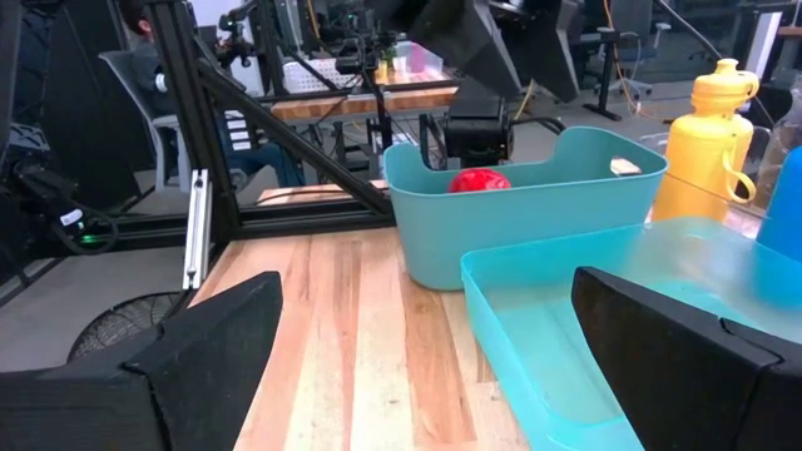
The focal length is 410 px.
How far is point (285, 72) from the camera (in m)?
1.65
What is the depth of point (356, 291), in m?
0.44
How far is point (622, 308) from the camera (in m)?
0.09
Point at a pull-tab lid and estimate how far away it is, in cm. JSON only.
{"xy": [728, 87], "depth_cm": 38.5}
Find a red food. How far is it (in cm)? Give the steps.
Pixel: (474, 179)
Edge pixels: (452, 181), (506, 177)
Size in the image = √((506 − 452)² + (181 − 177)²) = 54 px
Physical size ≈ 6.1 cm
Depth = focal length × physical size / size in the image = 410 × 6.1 / 54 = 46.3 cm
